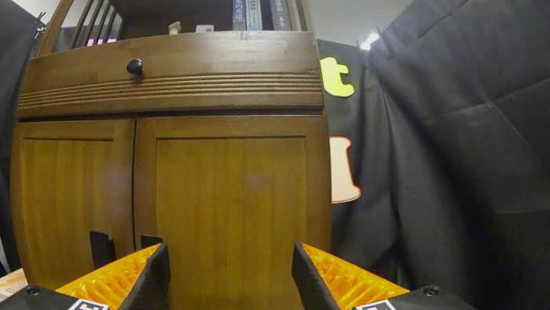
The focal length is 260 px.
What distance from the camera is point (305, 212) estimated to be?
1.114 feet

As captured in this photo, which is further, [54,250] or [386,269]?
[386,269]

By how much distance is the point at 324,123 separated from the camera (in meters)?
0.354

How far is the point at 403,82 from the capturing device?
3.261ft

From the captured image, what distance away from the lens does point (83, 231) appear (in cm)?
29.9

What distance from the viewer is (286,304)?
33.2 cm

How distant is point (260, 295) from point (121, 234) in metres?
0.231

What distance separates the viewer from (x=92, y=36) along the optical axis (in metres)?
0.558

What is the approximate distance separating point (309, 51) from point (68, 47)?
2.094 ft

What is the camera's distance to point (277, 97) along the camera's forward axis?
1.159 ft

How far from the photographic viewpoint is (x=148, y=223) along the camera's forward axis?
317 millimetres

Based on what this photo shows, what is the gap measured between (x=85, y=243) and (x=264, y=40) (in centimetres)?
47.4

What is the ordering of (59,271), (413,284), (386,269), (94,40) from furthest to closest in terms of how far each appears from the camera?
(386,269) → (413,284) → (94,40) → (59,271)

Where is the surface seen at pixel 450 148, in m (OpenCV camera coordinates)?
(0.612, -0.012, 0.728)

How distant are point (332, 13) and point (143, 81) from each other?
1324 millimetres

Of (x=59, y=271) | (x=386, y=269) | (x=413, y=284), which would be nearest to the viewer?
(x=59, y=271)

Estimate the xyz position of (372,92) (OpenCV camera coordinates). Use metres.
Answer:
(0.515, -0.354, 1.221)

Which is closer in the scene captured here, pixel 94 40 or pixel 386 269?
pixel 94 40

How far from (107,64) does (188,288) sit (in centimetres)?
43.0

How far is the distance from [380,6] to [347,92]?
644 mm

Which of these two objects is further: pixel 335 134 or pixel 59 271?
pixel 335 134

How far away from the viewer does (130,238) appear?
31.2 cm

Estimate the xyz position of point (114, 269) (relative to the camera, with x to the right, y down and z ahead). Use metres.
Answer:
(-0.079, 0.070, 0.099)
